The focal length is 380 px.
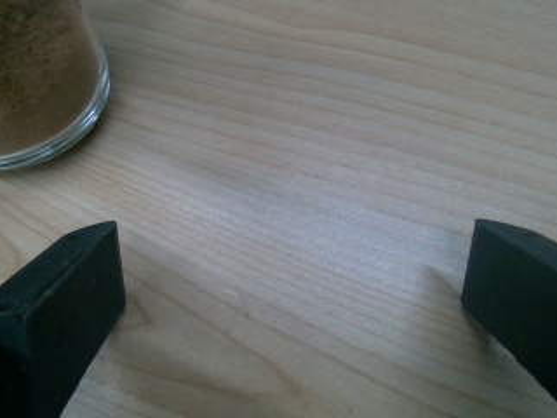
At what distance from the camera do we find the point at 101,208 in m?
0.11

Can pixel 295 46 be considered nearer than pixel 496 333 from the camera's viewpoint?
No

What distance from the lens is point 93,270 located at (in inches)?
2.75

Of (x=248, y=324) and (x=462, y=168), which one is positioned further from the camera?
(x=462, y=168)

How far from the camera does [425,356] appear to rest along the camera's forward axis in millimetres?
95

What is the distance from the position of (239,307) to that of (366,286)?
0.03 metres

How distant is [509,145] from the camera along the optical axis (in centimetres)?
12.6

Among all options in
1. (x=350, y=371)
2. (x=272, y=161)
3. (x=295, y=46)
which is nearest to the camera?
(x=350, y=371)

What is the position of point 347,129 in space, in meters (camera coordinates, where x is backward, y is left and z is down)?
(-0.126, -0.022, -0.026)

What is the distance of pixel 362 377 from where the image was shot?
9.2 cm

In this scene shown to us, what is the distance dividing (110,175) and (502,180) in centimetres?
12.1

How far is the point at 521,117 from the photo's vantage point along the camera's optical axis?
0.433ft

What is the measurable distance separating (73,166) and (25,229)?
0.02 metres

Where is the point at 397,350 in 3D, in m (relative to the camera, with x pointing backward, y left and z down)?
(-0.095, -0.029, 0.035)

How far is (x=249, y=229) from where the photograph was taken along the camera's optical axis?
0.354 feet

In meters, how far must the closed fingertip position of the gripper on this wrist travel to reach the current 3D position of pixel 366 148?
0.04

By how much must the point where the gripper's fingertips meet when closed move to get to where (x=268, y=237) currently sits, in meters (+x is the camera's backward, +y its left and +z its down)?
(0.006, 0.005, 0.000)

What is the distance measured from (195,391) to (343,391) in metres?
0.04

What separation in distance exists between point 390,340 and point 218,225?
2.15 inches

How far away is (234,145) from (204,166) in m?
0.01

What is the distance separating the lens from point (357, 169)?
119mm

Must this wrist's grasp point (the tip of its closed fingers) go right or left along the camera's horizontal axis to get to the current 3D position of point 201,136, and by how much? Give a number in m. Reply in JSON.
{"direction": "left", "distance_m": 0.027}

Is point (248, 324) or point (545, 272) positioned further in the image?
point (248, 324)

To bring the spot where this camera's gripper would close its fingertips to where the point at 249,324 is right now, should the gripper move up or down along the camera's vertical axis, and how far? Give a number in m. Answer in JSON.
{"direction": "down", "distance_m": 0.021}

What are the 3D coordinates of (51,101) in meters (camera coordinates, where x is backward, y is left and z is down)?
(-0.097, 0.061, -0.029)

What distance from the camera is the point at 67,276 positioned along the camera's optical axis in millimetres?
62

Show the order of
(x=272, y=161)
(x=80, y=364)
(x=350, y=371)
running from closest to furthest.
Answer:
(x=80, y=364)
(x=350, y=371)
(x=272, y=161)
